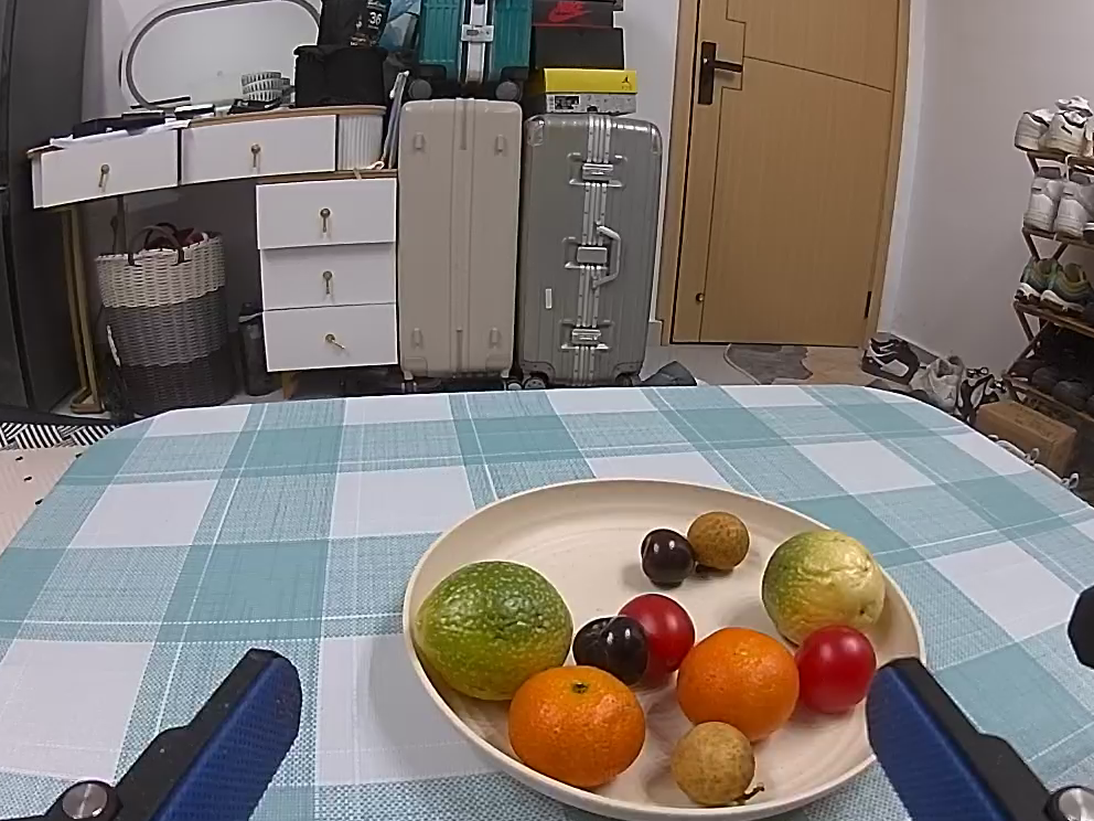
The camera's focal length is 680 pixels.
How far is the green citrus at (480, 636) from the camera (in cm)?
26.3
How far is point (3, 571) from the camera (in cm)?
29.9
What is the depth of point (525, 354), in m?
2.194
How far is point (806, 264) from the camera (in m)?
2.848
